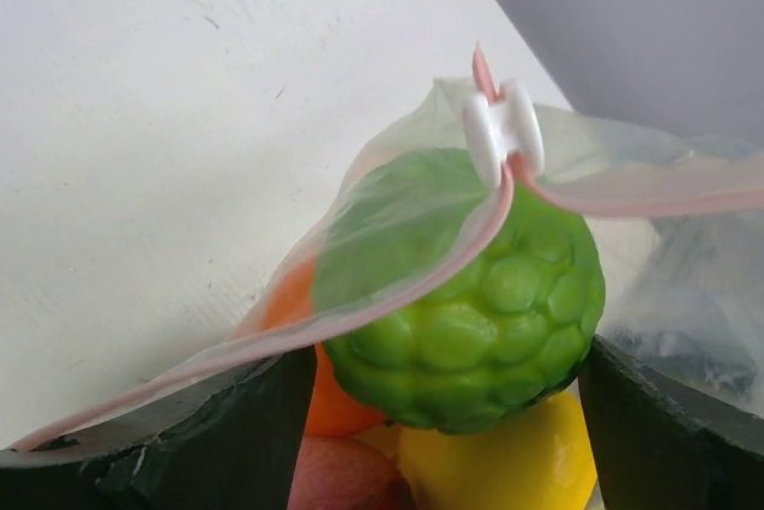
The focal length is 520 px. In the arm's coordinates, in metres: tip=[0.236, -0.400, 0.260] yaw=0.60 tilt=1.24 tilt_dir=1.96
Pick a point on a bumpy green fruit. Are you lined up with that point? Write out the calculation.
Bumpy green fruit: pixel (462, 325)
Going straight down, the gripper lands at: (444, 346)
Error right in the image ≈ -0.018 m (measured in the arm's xy plane; from this camera angle, the point appears right of the landing spot)
Error up in the image ≈ -0.003 m
Image right, in the arm's axes = (cos(yaw), sin(yaw)) = (cos(0.60), sin(0.60)) = (0.825, 0.565)
Image up, in the arm's axes = (-sin(yaw), cos(yaw)) = (-0.565, 0.825)
Move = error right × image right + error up × image up = -0.018 × (0.825, 0.565) + (-0.003) × (-0.565, 0.825) = (-0.013, -0.013) m
Goal = tip + move = (0.236, -0.400) + (-0.013, -0.013) = (0.223, -0.413) m
Distance to move = √((-0.013)² + (-0.013)²) = 0.018 m
Lined up (within 0.02 m)? 0.018 < 0.02, so yes
